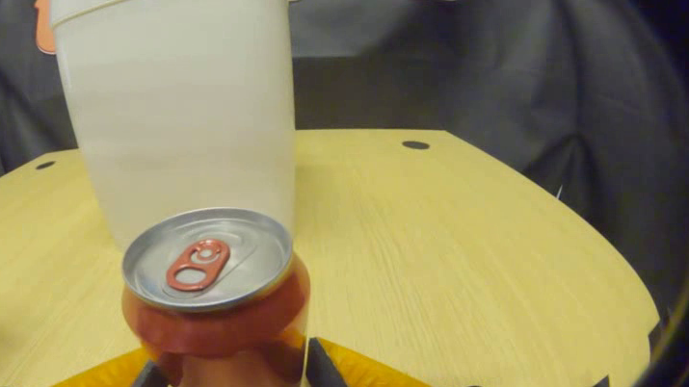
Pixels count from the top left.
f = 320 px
Depth check: which is nearer the camera, pixel 267,66 or pixel 16,147?
pixel 267,66
Which one is closer up, pixel 94,117 or pixel 247,373?
pixel 247,373
depth check: pixel 190,147 vs pixel 433,166, which is farther
pixel 433,166
How much distance separates the camera from pixel 435,127 in inches?
28.9 inches
